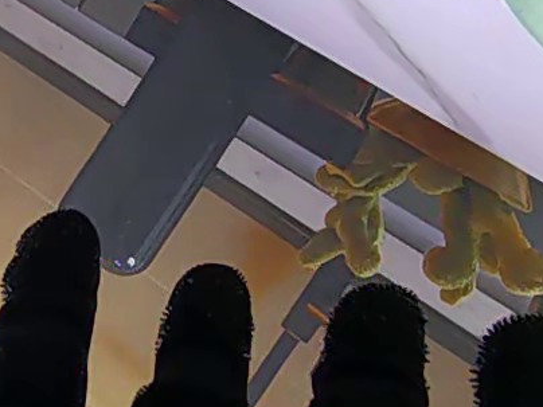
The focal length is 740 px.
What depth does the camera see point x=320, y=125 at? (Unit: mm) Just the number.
538

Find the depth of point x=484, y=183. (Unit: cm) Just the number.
49.8

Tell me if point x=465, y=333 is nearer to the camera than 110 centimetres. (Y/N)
Y.

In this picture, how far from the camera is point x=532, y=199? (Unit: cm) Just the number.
48.9

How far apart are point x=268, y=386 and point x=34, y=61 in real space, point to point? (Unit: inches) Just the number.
12.6

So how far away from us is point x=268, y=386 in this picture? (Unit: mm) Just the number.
530

